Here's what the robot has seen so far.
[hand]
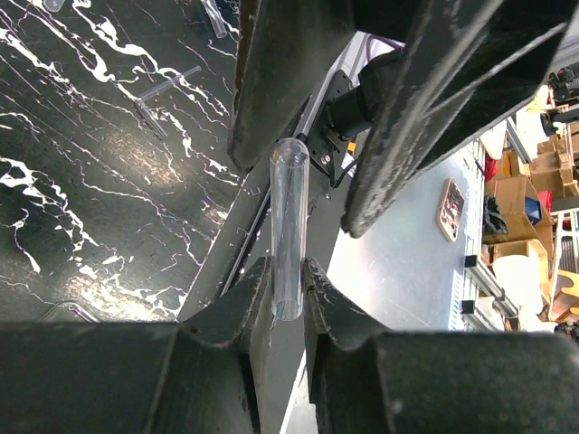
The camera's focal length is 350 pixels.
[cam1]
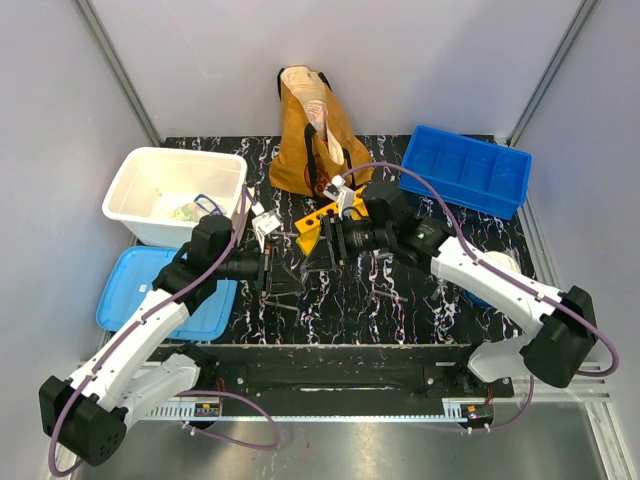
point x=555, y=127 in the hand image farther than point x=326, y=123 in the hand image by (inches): 27.5
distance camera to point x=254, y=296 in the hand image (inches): 3.9
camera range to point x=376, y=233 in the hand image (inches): 22.5
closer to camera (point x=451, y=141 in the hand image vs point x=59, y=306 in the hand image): point x=451, y=141 in the hand image
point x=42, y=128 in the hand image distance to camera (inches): 11.3
